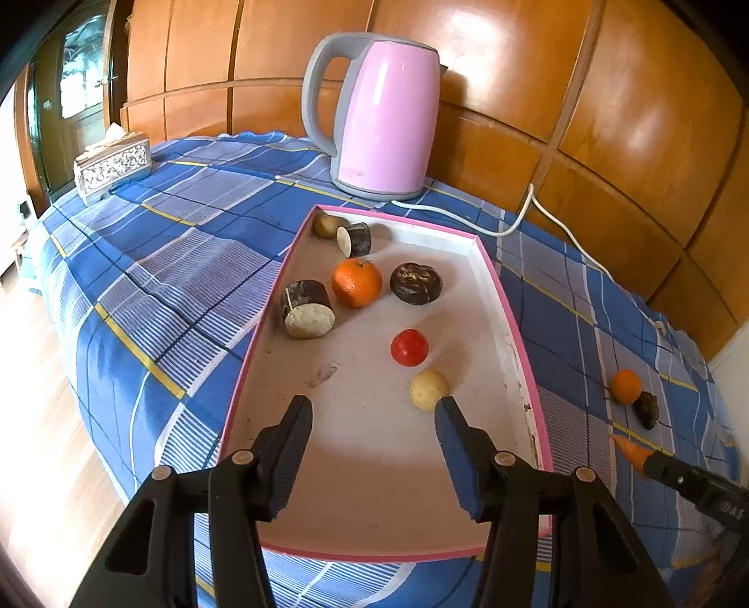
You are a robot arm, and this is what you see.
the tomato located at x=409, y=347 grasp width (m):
0.025
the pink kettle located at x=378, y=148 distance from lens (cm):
32.1
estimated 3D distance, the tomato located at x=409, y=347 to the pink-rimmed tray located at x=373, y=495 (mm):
97
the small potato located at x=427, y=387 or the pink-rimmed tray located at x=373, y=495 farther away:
small potato
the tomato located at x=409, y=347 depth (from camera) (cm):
18.9
